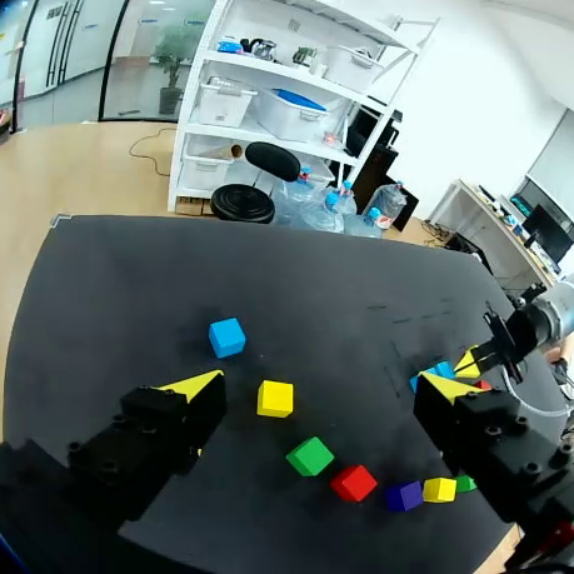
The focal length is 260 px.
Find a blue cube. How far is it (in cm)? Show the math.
Position in the image: (228, 339)
Edge pixels: (221, 320), (231, 354)
Size in the image = √((231 − 221)² + (354 − 320)²) = 35 px
Physical size ≈ 3.7 cm
Depth = focal length × physical size / size in the image = 260 × 3.7 / 35 = 27.5 cm
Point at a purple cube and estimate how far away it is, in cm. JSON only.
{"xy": [403, 498], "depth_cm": 19.7}
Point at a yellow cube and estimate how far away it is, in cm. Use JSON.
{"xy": [275, 395], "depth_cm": 23.7}
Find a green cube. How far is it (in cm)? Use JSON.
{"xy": [312, 455], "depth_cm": 20.7}
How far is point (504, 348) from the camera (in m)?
0.335
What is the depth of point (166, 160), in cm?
176.6
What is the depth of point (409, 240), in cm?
246.3
